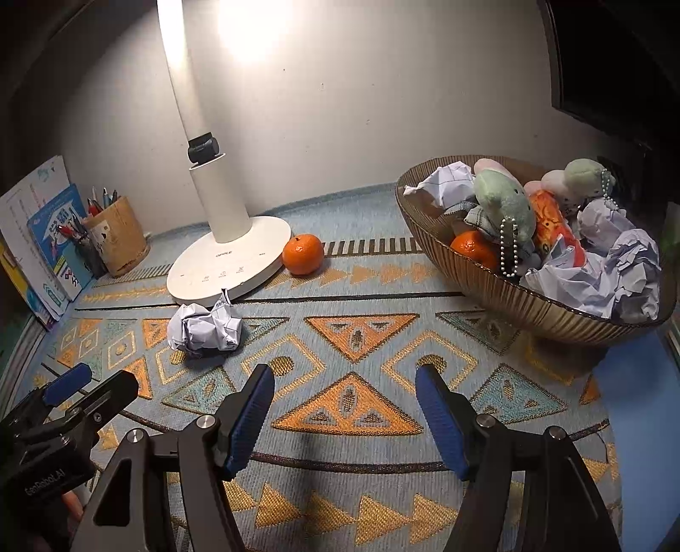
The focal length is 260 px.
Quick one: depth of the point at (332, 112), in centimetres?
24
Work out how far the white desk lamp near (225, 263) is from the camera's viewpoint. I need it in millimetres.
249
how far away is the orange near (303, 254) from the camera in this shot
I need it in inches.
9
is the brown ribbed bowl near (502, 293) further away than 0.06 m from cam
Yes.
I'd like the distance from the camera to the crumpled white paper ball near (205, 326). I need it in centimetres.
17
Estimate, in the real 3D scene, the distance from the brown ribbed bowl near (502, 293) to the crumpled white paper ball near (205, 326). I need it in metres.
0.18
